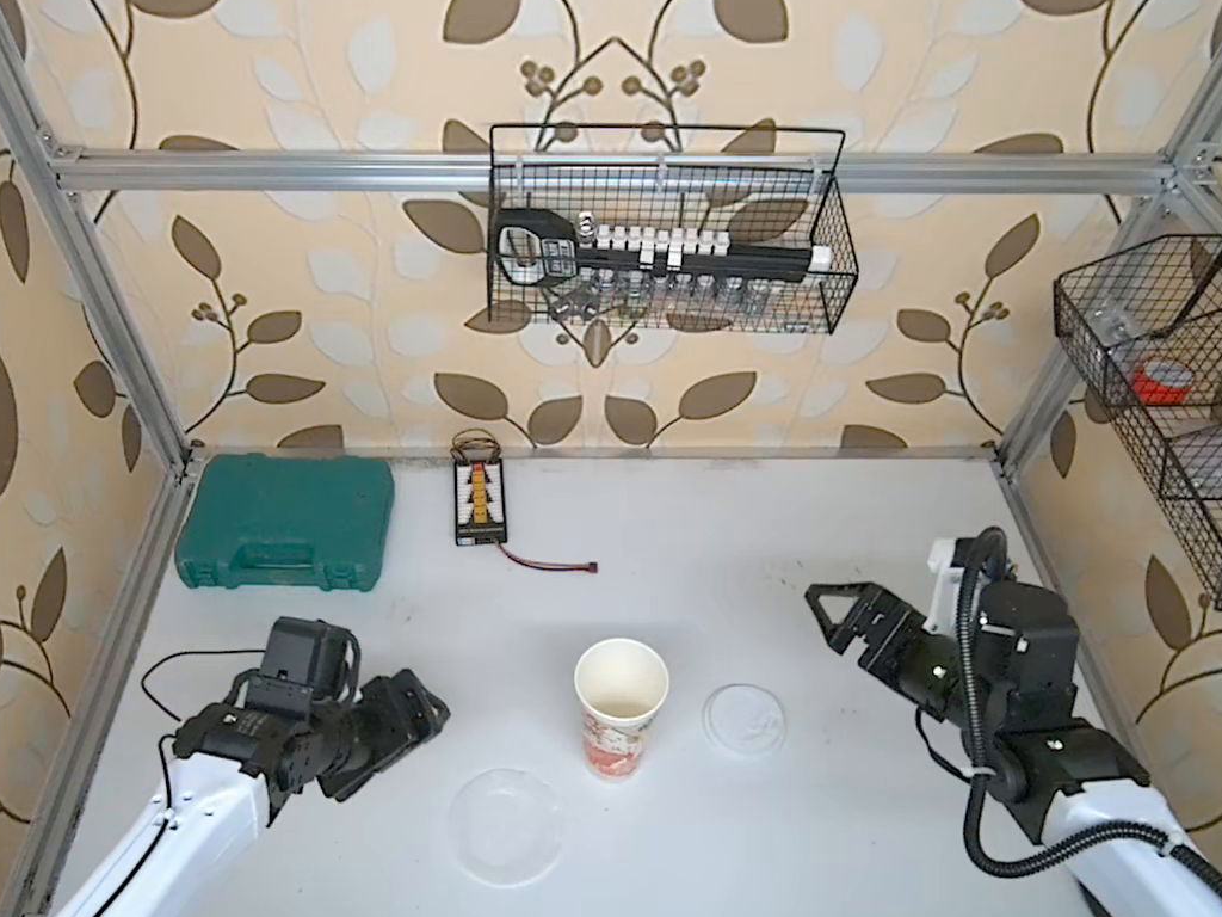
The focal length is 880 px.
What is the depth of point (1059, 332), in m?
0.908
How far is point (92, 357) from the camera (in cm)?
110.0
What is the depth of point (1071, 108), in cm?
90.8
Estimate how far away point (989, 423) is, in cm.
124.7
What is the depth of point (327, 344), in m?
1.142
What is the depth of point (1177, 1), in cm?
82.7
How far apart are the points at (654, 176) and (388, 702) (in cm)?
60.7
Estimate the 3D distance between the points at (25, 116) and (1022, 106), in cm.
101.7
